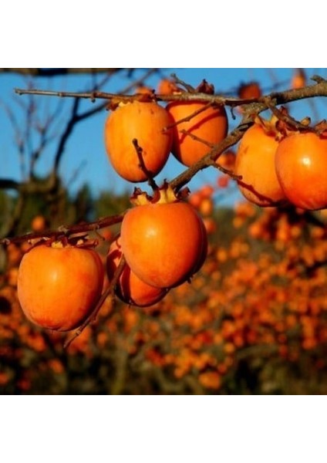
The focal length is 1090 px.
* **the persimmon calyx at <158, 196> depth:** 0.87 m
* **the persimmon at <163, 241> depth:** 0.85 m
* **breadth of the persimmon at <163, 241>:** 0.06 m
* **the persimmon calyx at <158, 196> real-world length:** 0.05 m
